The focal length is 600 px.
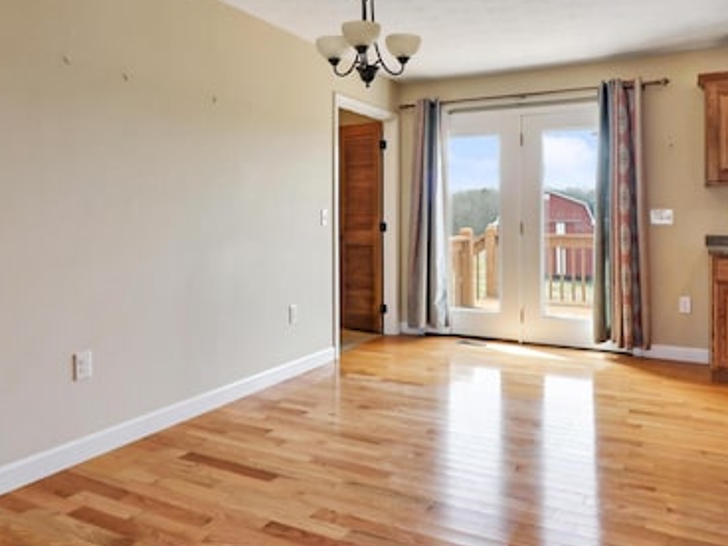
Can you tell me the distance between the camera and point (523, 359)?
4.69 meters

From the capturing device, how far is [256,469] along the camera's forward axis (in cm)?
278

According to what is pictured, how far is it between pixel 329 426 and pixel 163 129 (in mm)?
1805

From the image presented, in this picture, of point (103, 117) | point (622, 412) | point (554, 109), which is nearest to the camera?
point (103, 117)

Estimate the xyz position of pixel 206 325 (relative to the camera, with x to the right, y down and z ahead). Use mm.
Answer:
(-898, 291, 3556)

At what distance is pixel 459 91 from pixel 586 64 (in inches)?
43.7

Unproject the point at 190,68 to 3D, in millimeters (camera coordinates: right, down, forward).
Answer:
(-955, -1143, 3297)

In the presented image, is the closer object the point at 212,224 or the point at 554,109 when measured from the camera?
the point at 212,224

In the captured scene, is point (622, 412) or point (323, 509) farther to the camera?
point (622, 412)

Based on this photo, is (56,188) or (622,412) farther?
(622,412)

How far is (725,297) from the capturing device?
394 cm

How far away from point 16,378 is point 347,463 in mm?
1449

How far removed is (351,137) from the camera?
19.0 ft

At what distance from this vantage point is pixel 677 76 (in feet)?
14.4

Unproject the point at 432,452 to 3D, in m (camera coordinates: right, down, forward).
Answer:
(0.33, 0.84, 2.93)

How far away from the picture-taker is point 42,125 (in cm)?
261

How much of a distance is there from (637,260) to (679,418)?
161 centimetres

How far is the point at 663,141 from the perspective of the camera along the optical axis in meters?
4.50

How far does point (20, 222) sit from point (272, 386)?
1.96 meters

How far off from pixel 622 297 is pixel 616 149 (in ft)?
3.82

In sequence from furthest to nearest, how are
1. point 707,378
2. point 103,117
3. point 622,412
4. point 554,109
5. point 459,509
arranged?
1. point 554,109
2. point 707,378
3. point 622,412
4. point 103,117
5. point 459,509

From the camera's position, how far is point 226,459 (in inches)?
114

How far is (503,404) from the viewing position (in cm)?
359
